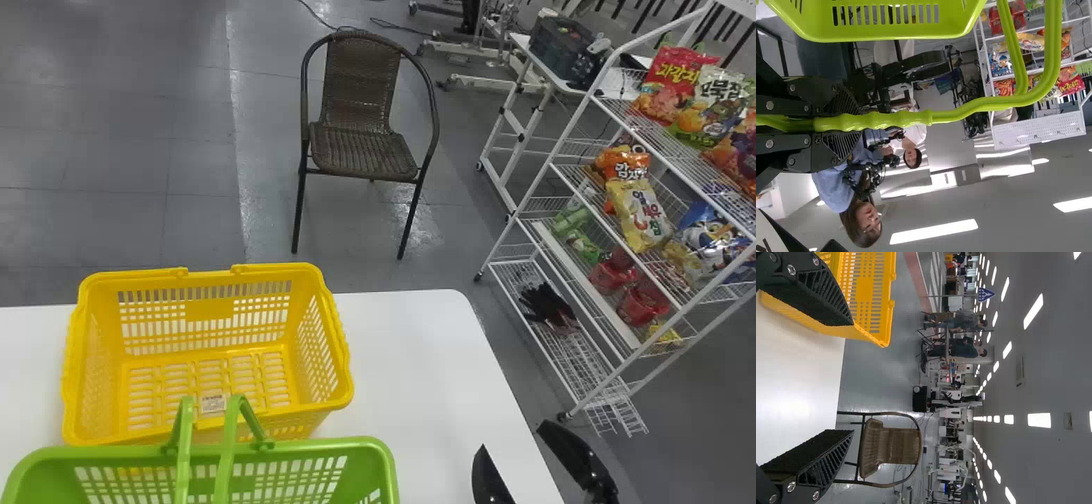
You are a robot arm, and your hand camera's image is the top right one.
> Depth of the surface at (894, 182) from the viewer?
The surface at (894, 182) sits about 389 centimetres away.
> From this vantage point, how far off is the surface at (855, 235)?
Estimated at 104 centimetres.
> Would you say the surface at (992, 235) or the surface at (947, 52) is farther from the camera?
Probably the surface at (947, 52).
